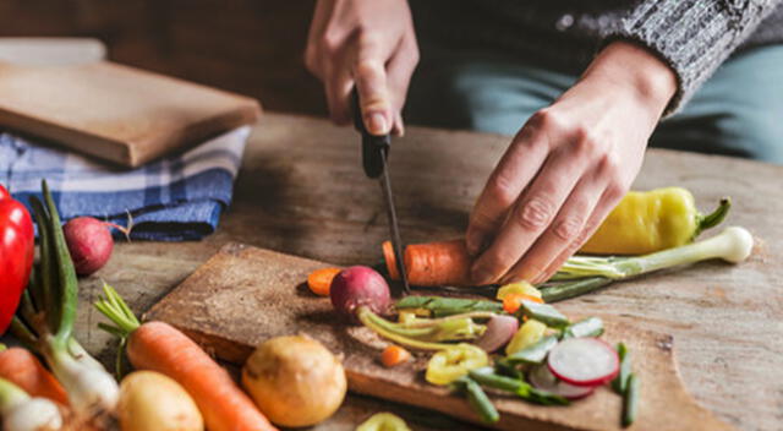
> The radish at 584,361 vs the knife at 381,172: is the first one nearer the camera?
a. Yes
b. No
a. Yes
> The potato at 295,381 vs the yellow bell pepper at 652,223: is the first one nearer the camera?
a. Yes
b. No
a. Yes
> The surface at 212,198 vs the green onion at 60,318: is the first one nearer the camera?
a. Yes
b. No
b. No
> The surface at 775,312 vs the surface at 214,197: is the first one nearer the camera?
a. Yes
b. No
a. Yes
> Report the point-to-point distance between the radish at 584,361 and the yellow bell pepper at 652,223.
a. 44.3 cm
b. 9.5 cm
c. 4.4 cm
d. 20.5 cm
d. 20.5 cm
